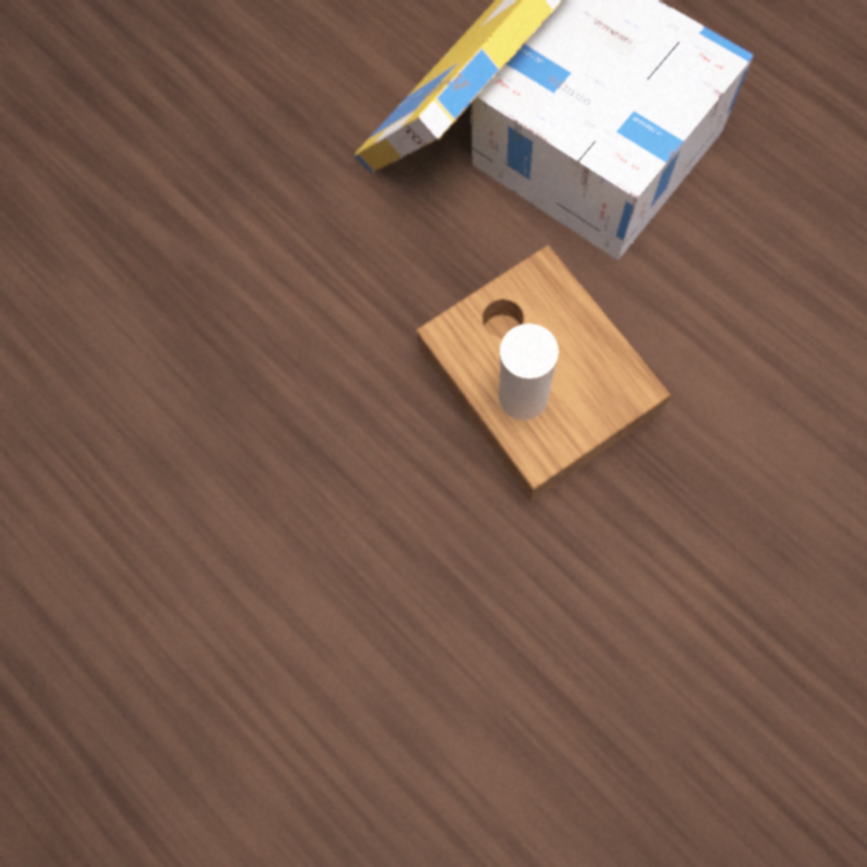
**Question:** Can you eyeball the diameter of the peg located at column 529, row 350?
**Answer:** around 1.9 cm

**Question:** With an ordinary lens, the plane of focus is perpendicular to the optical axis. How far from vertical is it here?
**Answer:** around 73°

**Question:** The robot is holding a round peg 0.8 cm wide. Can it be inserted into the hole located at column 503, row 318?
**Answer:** yes

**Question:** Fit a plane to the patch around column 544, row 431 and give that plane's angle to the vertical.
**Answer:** around 90°

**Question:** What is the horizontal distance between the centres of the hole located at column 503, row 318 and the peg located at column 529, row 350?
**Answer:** around 3.4 cm

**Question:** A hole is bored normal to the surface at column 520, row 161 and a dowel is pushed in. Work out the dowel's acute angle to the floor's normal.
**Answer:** around 90°

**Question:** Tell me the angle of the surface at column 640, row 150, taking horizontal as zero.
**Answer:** around 0°

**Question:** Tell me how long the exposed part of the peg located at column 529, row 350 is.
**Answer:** around 4.7 cm

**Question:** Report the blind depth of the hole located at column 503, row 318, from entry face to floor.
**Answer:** around 1.6 cm

